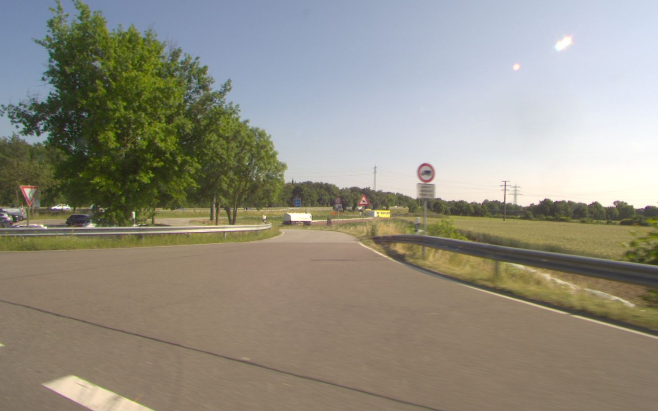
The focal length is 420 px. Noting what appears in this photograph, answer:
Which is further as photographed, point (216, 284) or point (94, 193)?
point (94, 193)

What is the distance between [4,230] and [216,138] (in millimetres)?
9333

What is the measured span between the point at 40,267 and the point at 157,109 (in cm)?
1140

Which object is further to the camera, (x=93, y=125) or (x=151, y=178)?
(x=151, y=178)

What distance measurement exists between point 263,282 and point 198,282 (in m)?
1.26

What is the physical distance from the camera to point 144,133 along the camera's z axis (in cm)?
1884

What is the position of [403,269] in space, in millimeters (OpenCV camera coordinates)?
(1861, 1543, 10492)

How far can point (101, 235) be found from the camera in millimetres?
17347

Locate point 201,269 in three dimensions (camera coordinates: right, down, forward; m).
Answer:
(-3.09, 1.49, 10.45)

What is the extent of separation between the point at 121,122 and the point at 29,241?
5513 mm

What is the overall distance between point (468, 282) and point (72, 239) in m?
14.7

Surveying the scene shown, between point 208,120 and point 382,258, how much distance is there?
41.9 ft

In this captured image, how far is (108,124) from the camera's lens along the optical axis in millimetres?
17315

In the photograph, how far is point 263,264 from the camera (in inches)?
447

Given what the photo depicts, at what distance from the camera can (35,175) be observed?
69406 millimetres

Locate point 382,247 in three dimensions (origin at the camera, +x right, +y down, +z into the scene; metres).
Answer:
(2.04, 1.55, 16.00)

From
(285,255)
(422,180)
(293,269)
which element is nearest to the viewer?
(293,269)

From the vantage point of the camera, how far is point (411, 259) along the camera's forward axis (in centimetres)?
1239

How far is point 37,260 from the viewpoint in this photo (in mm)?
12033

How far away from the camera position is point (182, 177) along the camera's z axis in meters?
20.8

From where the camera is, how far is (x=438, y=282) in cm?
863

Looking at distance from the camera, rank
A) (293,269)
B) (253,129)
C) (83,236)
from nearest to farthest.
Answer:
(293,269), (83,236), (253,129)

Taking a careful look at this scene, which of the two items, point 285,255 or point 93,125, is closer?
point 285,255
